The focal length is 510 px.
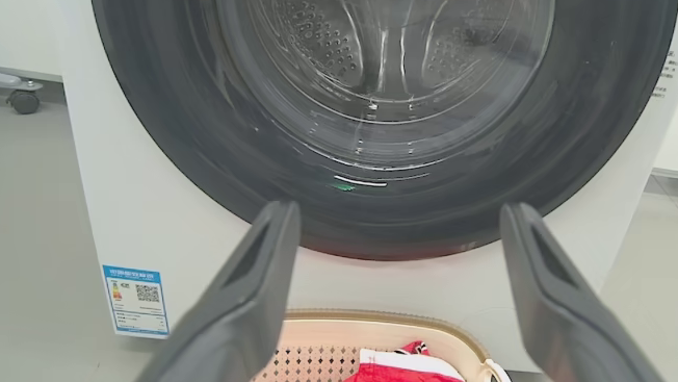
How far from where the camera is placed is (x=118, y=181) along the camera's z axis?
0.54 metres

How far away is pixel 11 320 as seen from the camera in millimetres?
712

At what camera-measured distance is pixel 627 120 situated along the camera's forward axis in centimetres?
40.4

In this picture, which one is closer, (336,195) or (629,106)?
(629,106)

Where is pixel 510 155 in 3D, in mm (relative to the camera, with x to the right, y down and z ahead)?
(157, -31, 450)

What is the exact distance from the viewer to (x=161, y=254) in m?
0.59

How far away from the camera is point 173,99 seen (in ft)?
1.54

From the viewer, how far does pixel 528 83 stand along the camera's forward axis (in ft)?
1.45

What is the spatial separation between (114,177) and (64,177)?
21.52 inches

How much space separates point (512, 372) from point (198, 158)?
1.588 ft

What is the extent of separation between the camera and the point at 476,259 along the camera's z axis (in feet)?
1.79

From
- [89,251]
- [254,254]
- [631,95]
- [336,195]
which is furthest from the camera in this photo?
[89,251]

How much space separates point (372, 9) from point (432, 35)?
0.06 meters

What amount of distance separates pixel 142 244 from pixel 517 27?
1.456 ft

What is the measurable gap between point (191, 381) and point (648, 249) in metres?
1.09

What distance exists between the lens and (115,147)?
523 mm

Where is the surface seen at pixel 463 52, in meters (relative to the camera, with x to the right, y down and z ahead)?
(0.117, -0.129, 0.463)

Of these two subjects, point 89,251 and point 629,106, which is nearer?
point 629,106

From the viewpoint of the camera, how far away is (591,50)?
1.286 ft

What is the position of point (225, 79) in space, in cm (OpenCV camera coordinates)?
(-10.2, -10.1, 47.8)

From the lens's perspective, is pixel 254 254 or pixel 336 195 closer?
pixel 254 254

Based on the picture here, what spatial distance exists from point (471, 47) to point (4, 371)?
63.9cm

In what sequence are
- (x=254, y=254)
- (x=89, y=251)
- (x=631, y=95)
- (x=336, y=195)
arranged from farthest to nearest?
(x=89, y=251)
(x=336, y=195)
(x=631, y=95)
(x=254, y=254)
